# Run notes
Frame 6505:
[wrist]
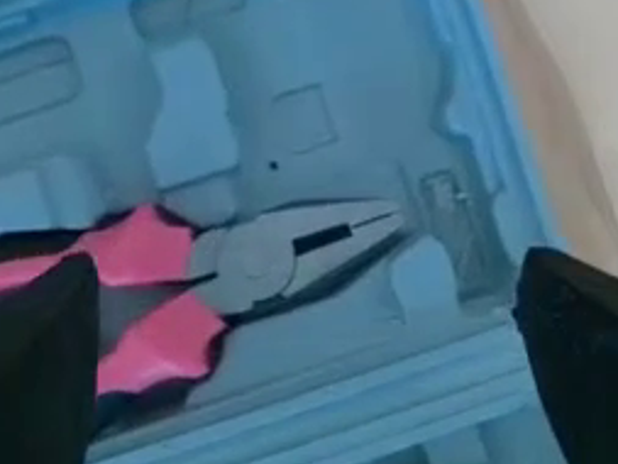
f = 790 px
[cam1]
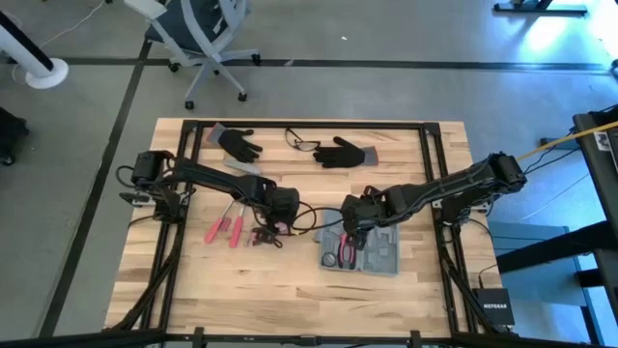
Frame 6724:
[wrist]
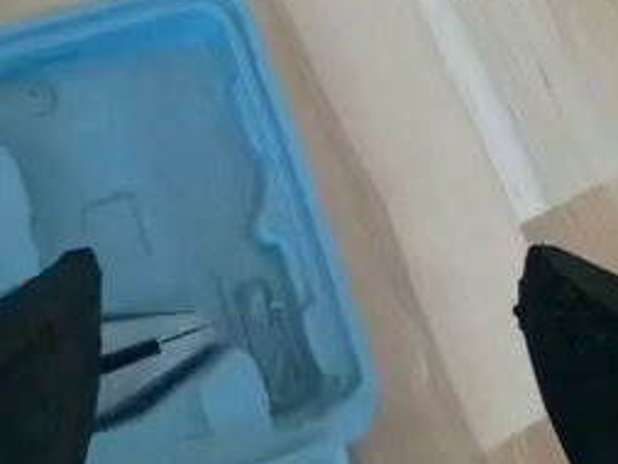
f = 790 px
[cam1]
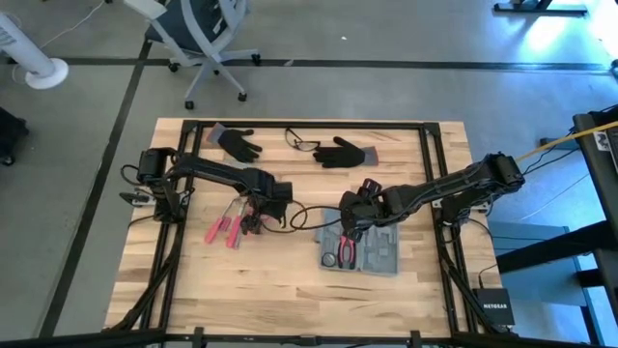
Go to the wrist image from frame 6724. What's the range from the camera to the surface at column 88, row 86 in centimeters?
19.9cm
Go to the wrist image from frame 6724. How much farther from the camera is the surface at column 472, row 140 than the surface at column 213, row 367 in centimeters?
4.2cm
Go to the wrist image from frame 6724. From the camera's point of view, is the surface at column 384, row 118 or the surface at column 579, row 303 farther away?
the surface at column 384, row 118
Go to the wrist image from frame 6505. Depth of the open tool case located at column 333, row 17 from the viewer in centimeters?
20.9cm
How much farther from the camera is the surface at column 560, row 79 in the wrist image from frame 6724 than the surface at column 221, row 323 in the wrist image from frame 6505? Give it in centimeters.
4.7cm
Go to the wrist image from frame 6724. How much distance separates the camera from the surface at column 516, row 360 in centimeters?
23.6cm
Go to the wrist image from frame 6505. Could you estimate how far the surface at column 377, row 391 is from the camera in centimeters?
20.3cm
